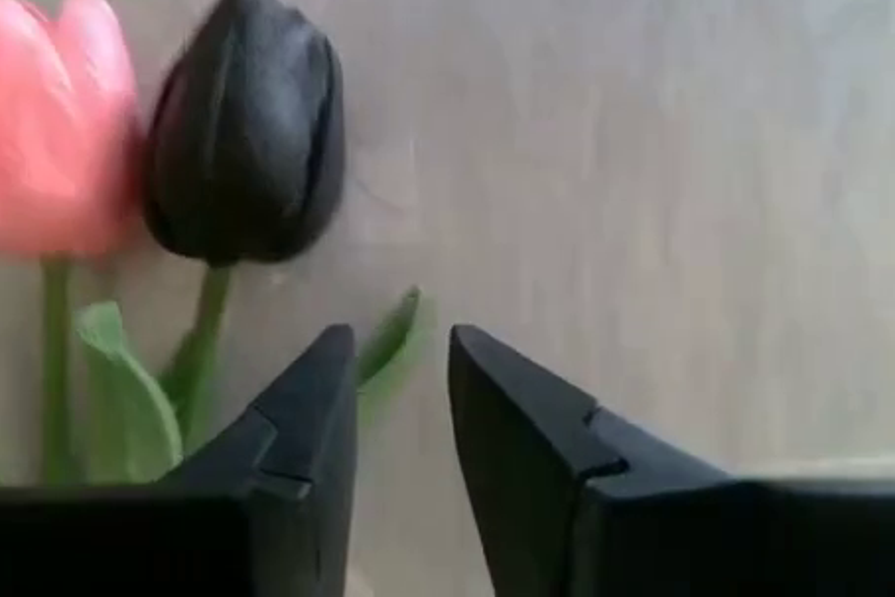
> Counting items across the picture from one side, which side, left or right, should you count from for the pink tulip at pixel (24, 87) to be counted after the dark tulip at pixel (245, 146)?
right
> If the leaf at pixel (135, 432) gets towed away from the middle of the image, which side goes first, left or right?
left
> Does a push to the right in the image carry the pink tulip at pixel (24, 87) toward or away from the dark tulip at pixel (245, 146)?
toward
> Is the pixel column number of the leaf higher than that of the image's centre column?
no
